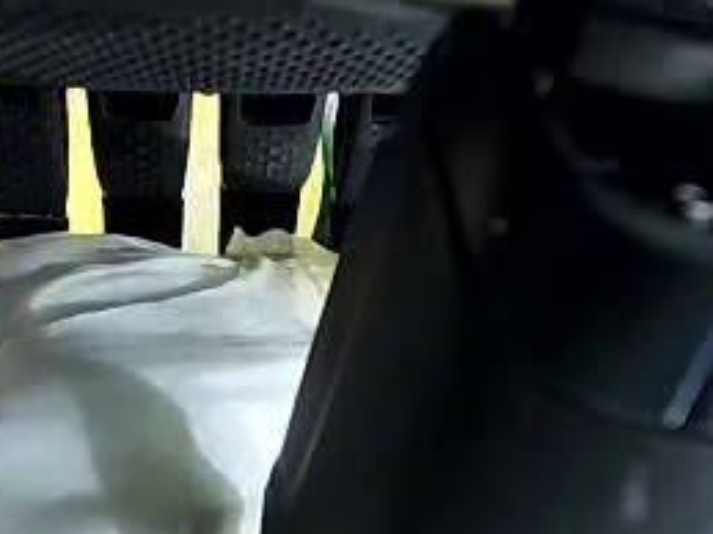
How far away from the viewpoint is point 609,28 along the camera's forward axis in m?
0.053

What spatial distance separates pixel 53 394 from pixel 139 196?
2.50 inches

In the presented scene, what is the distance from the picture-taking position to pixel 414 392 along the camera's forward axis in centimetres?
5.3

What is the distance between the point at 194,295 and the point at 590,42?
0.193ft

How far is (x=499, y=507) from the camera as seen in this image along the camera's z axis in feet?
0.172

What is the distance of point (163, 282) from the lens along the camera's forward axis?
9.9 cm

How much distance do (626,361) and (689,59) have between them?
0.72 inches

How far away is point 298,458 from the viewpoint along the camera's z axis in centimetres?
6.3

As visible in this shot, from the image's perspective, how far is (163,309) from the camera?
9.4 centimetres

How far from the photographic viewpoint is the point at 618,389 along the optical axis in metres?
0.048

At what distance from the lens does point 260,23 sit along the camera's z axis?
72mm

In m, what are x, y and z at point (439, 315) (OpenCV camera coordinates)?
(0.005, 0.003, 0.052)

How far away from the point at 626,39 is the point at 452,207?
1.4 cm

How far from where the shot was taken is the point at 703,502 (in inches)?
2.02

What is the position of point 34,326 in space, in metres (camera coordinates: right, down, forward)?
(-0.034, 0.006, 0.086)

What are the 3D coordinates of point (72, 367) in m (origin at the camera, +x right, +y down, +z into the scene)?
(-0.029, 0.010, 0.082)
